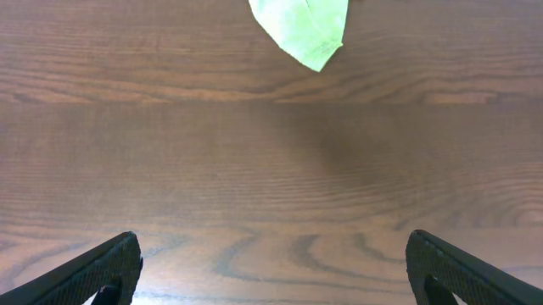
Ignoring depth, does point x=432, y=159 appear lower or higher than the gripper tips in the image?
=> higher
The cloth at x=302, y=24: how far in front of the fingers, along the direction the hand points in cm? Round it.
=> 37
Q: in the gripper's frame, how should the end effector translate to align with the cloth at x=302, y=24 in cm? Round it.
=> 5 right and 7 up
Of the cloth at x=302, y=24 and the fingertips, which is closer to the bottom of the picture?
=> the fingertips
